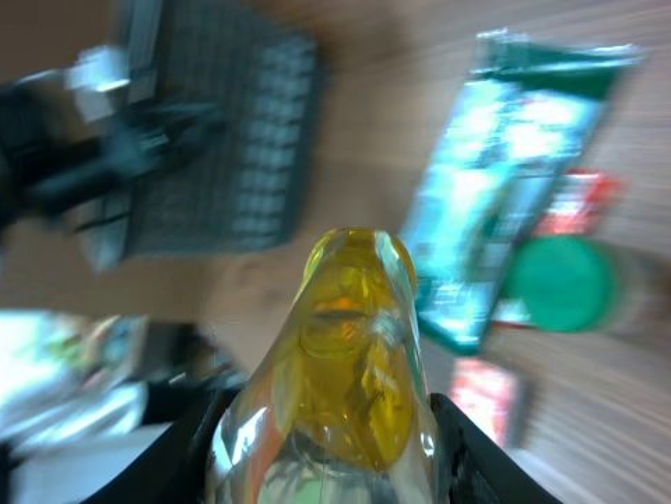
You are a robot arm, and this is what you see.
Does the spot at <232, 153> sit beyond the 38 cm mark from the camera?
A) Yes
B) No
A
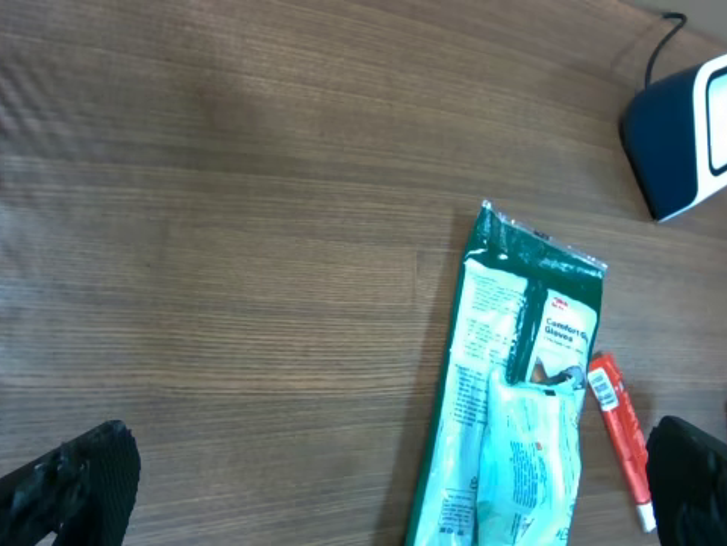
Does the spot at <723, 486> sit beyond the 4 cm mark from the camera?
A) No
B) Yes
B
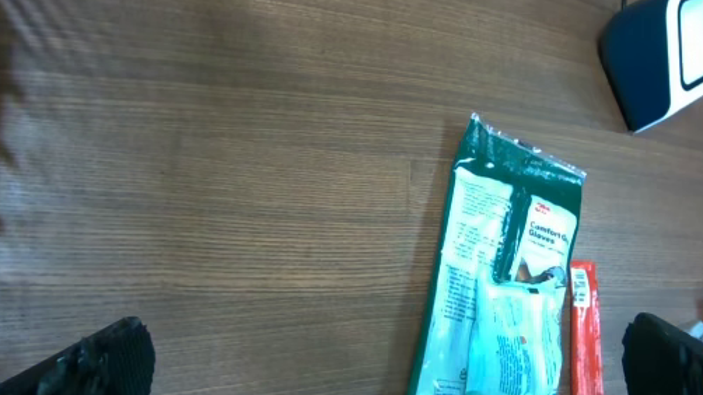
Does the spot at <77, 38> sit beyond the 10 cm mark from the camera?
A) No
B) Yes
B
